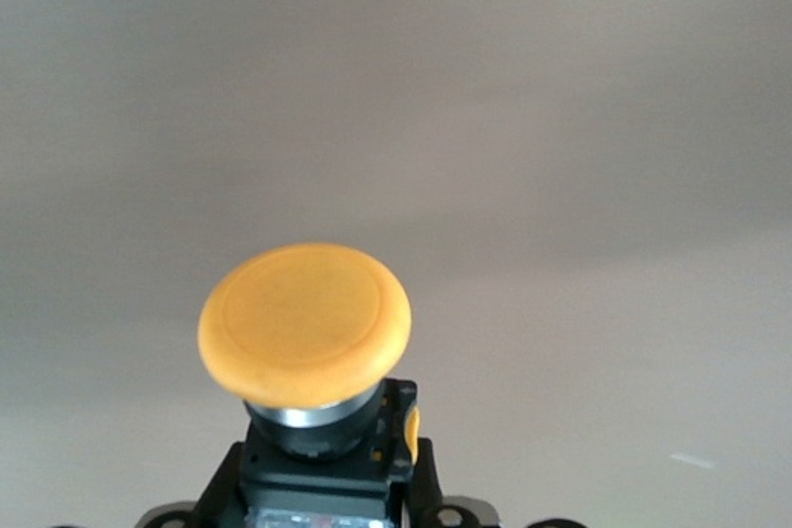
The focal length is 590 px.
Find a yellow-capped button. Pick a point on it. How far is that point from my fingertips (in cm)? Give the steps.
Where the fingertips would meet: at (330, 471), depth ≈ 16.4 cm
Yellow-capped button: at (304, 326), depth ≈ 10.3 cm
Ahead = object depth - fingertip depth = 10.3 - 16.4 = -6.1 cm
Right of the fingertips ≈ -0.1 cm
Down from the fingertips ≈ -4.9 cm
Total distance = √(ahead² + right² + down²) = √((-6.1)² + (-0.1)² + (-4.9)²) = 7.8 cm
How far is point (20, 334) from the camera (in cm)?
28.2
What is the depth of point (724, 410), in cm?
28.0
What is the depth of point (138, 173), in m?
0.221
